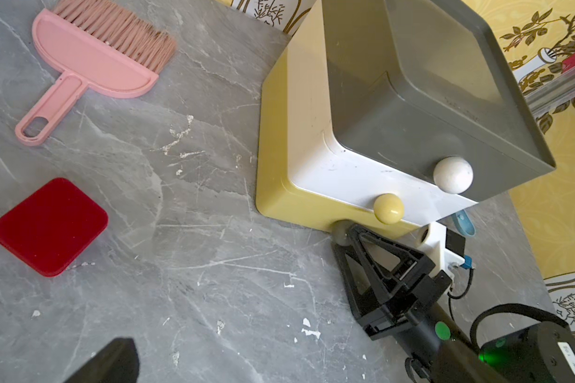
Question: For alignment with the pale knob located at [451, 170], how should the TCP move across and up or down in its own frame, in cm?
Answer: Move 13.7 cm right and 2.1 cm down.

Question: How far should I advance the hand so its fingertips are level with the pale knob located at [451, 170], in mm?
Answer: 166 mm in the pointing direction.

